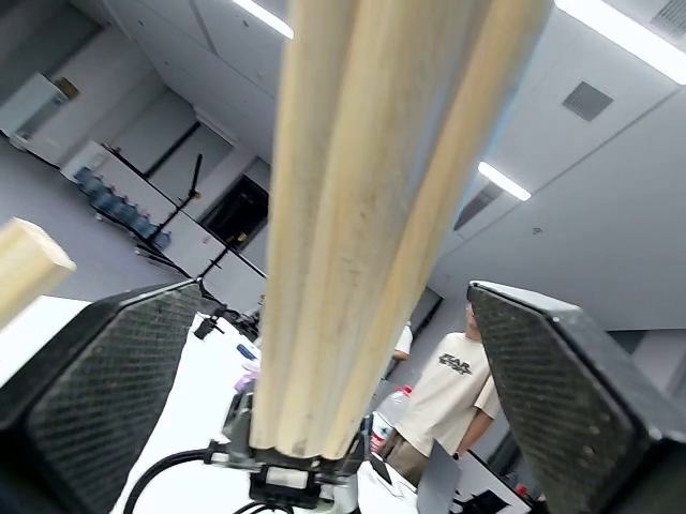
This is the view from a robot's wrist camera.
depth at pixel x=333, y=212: 7 centimetres
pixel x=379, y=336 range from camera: 10 centimetres
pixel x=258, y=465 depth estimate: 18 centimetres
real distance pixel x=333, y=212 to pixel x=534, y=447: 6 centimetres
